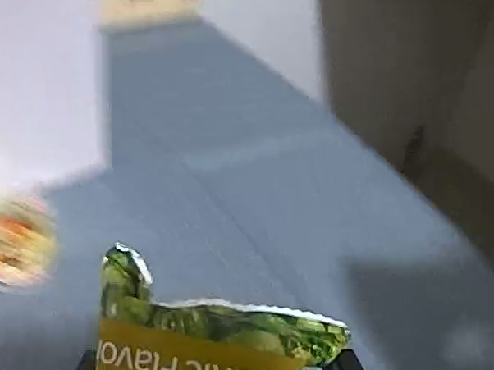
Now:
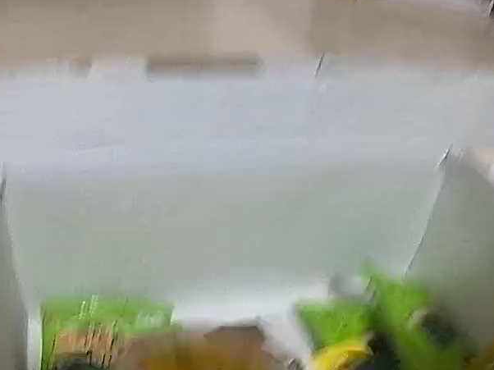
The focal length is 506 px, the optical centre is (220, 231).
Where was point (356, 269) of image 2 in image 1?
out of view
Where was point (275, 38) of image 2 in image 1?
out of view
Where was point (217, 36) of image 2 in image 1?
out of view
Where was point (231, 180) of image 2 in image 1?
out of view
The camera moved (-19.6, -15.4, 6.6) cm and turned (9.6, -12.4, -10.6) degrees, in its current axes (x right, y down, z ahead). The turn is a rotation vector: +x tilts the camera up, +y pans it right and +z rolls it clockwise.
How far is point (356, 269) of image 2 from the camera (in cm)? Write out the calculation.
Same point in image 1: out of view, so can't triangulate
Depth ≈ 34.7 cm
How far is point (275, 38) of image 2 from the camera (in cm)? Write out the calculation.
Same point in image 1: out of view, so can't triangulate
Depth ≈ 41.8 cm
